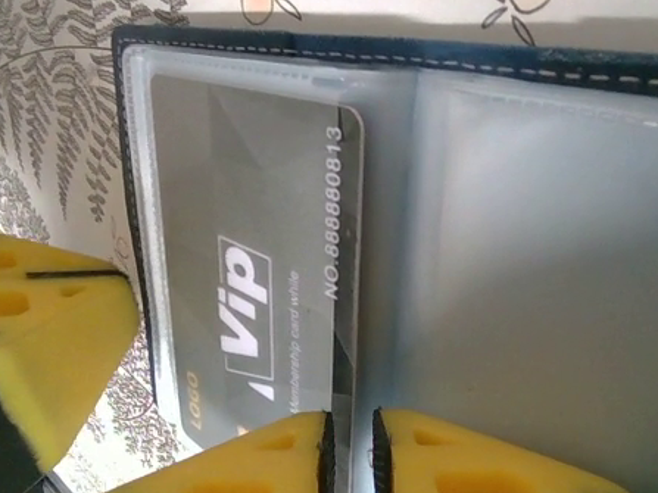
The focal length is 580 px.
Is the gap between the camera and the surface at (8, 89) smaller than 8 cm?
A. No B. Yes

A.

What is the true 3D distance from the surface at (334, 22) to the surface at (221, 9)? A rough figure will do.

3 cm

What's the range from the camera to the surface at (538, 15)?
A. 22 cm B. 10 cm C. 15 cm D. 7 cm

D.

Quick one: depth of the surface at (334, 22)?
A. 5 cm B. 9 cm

B.

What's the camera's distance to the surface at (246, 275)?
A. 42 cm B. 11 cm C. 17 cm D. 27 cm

B.

